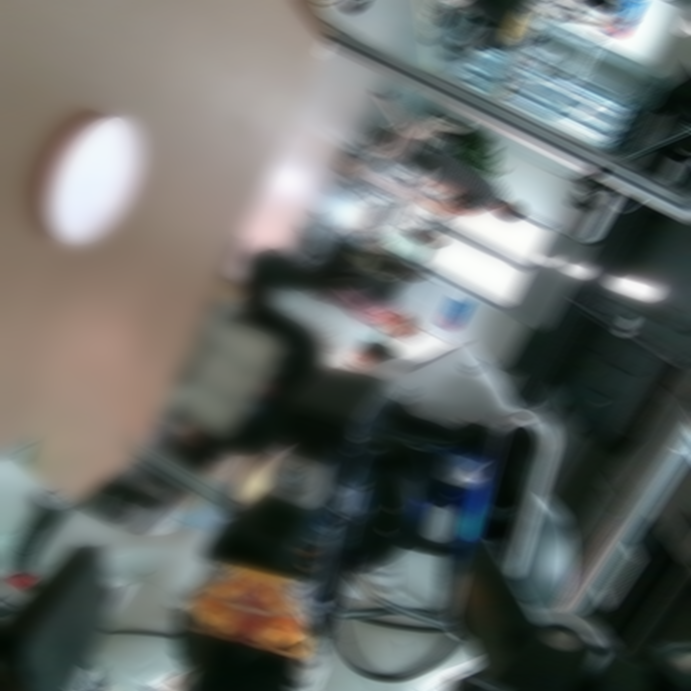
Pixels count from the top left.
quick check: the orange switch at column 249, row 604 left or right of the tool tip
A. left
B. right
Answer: A. left
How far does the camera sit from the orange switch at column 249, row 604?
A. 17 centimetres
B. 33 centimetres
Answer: A. 17 centimetres
